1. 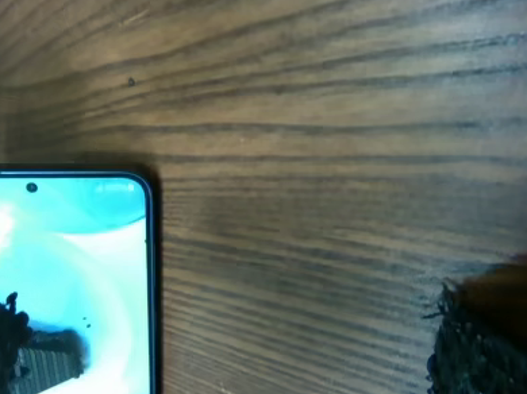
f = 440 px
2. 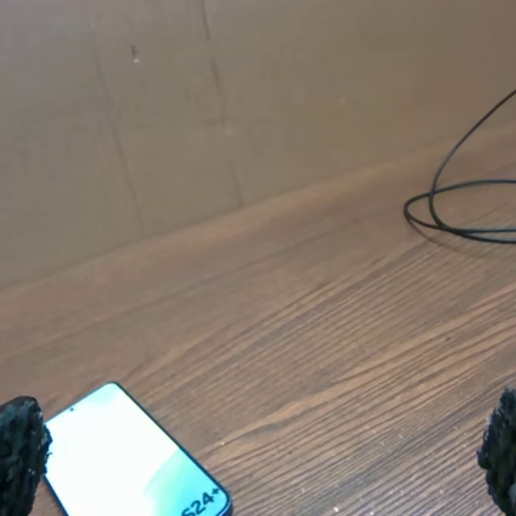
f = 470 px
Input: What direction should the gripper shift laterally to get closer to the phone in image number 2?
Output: left
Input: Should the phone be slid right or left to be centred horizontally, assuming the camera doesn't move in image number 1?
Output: right
